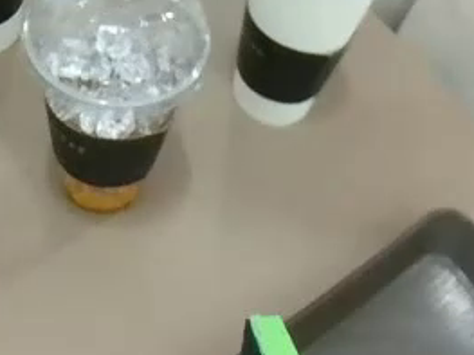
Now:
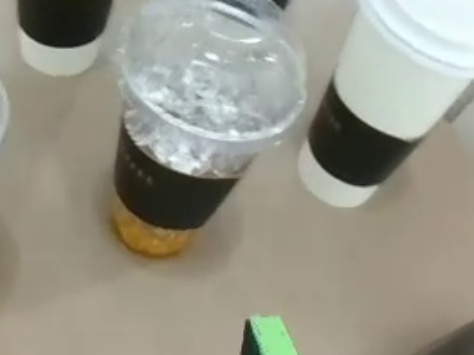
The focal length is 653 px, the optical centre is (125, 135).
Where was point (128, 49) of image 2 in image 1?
[32, 37]
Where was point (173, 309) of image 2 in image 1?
[137, 257]
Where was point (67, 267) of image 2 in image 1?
[30, 238]
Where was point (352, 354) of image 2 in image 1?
[315, 266]
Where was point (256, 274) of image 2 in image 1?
[210, 208]
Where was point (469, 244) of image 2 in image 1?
[416, 137]
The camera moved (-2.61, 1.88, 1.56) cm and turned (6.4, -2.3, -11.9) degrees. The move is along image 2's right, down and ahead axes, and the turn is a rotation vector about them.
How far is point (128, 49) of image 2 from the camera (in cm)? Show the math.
In image 1: (32, 37)
Lens distortion: small
Corrected for the turn = (32, 37) rotated by (-6.4, 2.3, 11.9) degrees = (74, 96)
Shift in x = 74 − 128 = -54 px
Pixels from centre = 74 − 125 = -51 px
Depth = (focal length × move right − pixels from centre × move ahead) / shift = (653 × (-2.61) − (-51) × 1.56) / (-54) = (-1704.33 − (-79.56)) / (-54) = -1624.77 / (-54) = 30.1 cm
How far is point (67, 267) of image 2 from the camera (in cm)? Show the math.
In image 1: (30, 238)
Lens distortion: small
Corrected for the turn = (30, 238) rotated by (-6.4, 2.3, 11.9) degrees = (28, 293)
Shift in x = 28 − 67 = -39 px
Pixels from centre = 28 − 125 = -97 px
Depth = (focal length × move right − pixels from centre × move ahead) / shift = (653 × (-2.61) − (-97) × 1.56) / (-39) = (-1704.33 − (-151.32)) / (-39) = -1553.01 / (-39) = 39.8 cm
